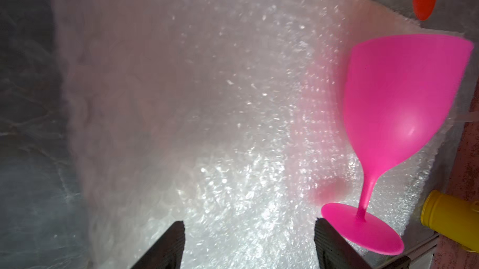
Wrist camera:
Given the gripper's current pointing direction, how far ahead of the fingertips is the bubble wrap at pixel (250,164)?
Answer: 5.9 cm
